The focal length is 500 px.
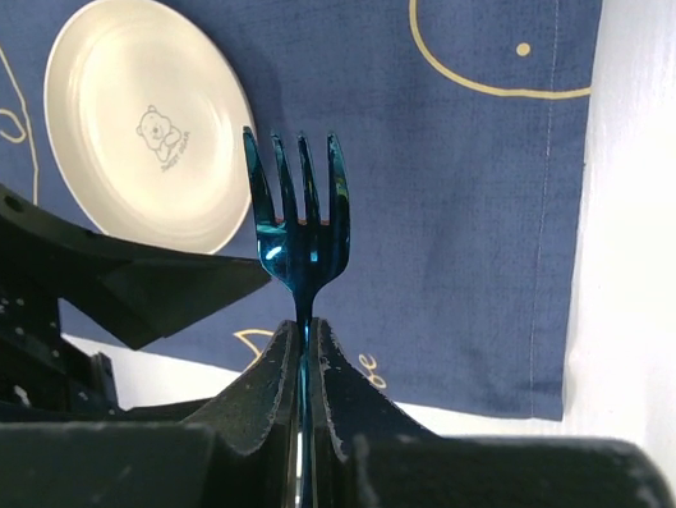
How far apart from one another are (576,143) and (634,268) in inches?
3.28

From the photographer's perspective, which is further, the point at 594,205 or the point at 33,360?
the point at 594,205

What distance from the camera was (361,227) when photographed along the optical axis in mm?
358

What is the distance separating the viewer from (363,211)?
0.351 m

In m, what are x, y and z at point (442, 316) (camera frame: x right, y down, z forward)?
(0.074, 0.044, 0.357)

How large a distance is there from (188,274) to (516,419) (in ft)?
0.886

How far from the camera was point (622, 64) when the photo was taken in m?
0.264

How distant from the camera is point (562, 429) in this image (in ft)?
1.184

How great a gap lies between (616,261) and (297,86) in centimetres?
22.8

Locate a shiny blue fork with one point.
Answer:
(295, 218)

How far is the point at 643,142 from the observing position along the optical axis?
0.275 m

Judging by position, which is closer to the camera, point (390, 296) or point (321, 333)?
point (321, 333)

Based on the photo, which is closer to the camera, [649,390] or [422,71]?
[422,71]

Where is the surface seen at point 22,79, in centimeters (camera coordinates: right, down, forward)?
(-27.6, -15.2, 42.3)

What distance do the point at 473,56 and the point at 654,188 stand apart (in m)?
0.124

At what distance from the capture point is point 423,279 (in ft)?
1.153

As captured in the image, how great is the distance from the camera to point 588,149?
0.937 ft

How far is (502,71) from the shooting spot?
0.283 metres
